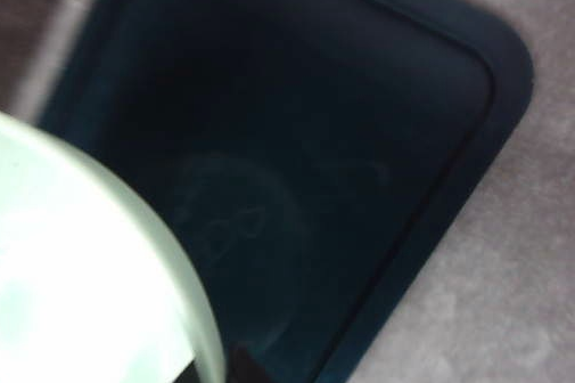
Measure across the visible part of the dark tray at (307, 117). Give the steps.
Real span ≈ 15.9 cm
Edge pixels: (94, 11), (437, 240)
Apparent span = sqrt((437 - 94)^2 + (240 - 11)^2) = 412 px
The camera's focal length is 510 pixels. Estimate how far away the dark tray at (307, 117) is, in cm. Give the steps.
Distance from the camera = focal length * real span / apparent span = 510 * 15.9 / 412 = 19.7 cm
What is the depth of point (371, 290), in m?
0.19
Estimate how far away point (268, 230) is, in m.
0.20
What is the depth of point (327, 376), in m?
0.20
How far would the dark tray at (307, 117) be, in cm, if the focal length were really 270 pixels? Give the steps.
Distance from the camera = focal length * real span / apparent span = 270 * 15.9 / 412 = 10.4 cm
